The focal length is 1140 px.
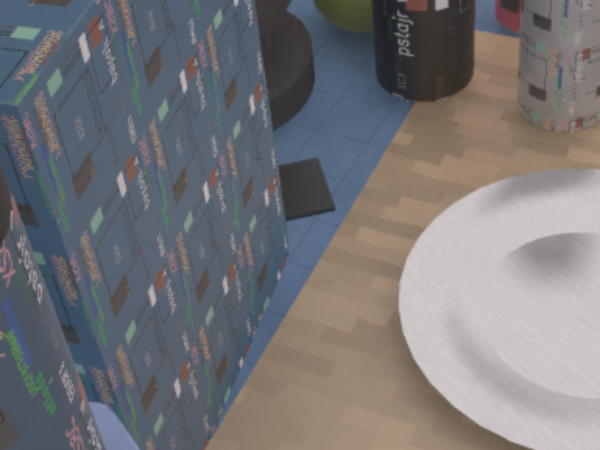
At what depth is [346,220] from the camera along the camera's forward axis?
0.724m

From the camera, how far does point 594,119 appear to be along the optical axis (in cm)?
75.4

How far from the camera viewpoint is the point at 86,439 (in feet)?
1.112

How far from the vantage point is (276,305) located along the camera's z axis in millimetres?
681

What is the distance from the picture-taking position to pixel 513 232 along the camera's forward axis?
69.3 cm

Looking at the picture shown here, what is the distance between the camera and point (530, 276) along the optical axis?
671 mm

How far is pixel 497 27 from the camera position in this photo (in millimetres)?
857

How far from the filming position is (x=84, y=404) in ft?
1.117

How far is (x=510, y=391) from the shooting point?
60.8 cm

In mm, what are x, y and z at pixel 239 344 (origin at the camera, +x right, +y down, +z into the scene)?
(-34, 67, 641)
